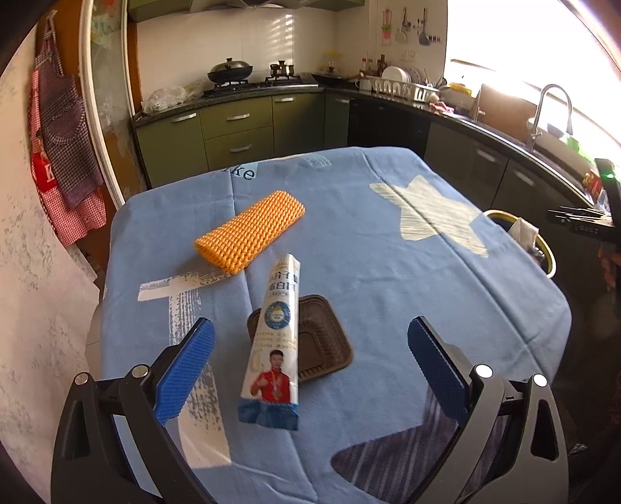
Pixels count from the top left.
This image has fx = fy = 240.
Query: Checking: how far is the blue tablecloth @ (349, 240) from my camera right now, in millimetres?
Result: approximately 287 mm
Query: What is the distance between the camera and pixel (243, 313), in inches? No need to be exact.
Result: approximately 8 in
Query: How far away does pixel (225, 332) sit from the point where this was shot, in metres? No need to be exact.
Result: approximately 0.20 m
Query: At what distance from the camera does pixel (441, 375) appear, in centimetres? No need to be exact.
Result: approximately 7 cm
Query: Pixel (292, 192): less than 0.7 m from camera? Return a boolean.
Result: true
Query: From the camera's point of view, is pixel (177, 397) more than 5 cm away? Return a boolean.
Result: true
